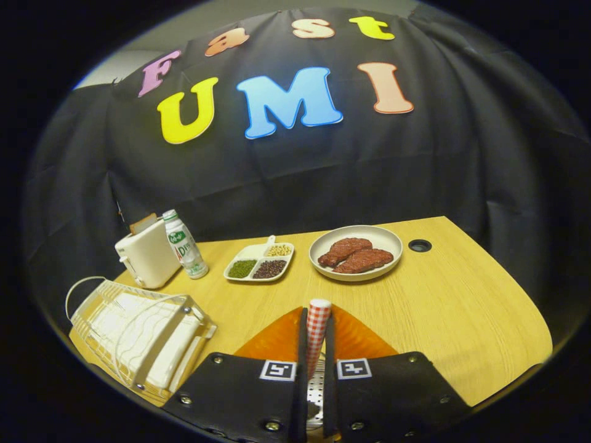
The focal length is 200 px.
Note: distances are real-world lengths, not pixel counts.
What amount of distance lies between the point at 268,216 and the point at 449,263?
1.985ft

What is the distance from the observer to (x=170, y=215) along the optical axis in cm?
40.5

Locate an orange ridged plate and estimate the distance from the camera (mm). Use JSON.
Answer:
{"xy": [282, 339], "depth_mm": 90}

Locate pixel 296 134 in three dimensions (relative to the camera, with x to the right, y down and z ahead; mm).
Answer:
(-4, -343, 635)

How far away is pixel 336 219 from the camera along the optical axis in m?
0.724

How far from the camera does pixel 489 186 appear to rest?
49.2 cm

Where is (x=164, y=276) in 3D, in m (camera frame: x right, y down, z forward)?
(-0.358, 0.162, 0.440)

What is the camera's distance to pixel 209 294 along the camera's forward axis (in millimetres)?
388

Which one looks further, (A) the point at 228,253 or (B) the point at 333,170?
(B) the point at 333,170

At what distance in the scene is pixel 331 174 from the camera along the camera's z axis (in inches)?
26.43

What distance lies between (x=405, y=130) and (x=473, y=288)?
2.069ft

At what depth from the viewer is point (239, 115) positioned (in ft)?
2.034

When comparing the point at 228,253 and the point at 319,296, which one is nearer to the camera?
the point at 319,296

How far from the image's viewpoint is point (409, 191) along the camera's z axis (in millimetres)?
656

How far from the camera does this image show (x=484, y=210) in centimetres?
54.5

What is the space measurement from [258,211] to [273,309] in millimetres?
480

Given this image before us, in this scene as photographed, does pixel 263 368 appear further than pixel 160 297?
No

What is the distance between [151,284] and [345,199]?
2.262 feet
